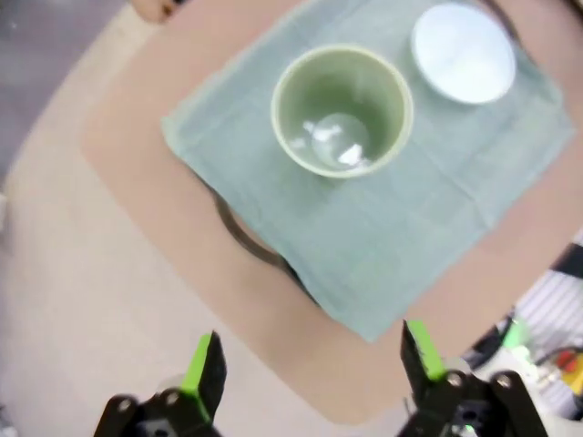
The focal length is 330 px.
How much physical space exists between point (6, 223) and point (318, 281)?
2.026m

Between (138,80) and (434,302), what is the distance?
0.470m

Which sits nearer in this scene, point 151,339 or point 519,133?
point 519,133

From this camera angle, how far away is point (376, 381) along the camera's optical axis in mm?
384

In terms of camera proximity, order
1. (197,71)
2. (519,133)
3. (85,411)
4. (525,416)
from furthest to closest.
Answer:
(85,411) > (197,71) > (519,133) > (525,416)

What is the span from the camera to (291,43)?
339mm

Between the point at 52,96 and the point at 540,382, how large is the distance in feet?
7.290

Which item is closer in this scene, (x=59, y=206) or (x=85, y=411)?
(x=59, y=206)

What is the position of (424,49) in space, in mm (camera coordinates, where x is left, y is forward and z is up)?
(-133, 280, 173)

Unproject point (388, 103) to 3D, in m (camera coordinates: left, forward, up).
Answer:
(-0.072, 0.227, 0.089)

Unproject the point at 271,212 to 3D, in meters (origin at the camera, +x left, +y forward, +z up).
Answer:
(0.022, 0.366, 0.012)

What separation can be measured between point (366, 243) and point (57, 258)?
1641mm

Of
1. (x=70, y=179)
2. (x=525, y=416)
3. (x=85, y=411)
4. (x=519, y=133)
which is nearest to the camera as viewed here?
(x=525, y=416)

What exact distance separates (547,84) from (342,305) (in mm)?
367

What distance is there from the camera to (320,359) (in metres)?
0.389

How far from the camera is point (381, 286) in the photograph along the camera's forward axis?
359 millimetres

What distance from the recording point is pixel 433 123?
1.098 ft

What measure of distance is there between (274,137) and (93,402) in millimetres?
1935

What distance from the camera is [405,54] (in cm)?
32.8

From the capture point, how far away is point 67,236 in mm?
1365

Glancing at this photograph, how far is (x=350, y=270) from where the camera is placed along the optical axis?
1.184 ft

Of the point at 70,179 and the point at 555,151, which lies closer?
the point at 555,151

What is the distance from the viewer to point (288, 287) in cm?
38.3
